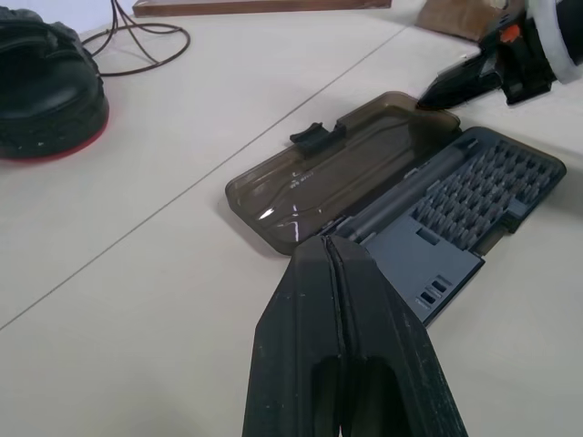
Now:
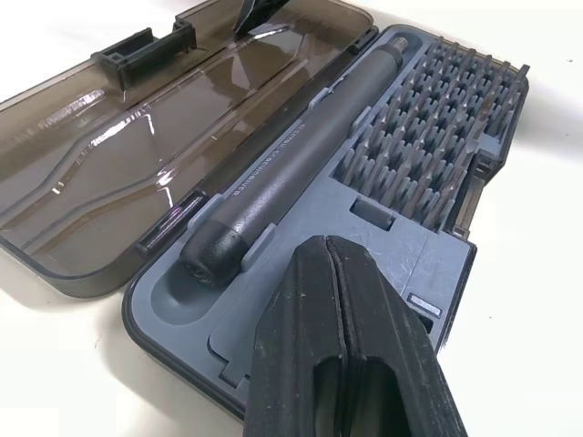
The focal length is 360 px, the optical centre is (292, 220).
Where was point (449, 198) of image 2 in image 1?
moved
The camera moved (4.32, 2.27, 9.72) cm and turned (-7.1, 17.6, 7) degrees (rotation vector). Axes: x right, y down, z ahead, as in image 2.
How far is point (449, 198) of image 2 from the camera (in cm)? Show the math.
Match in image 1: it moved, so can't triangulate
Estimated depth ≈ 13.5 cm
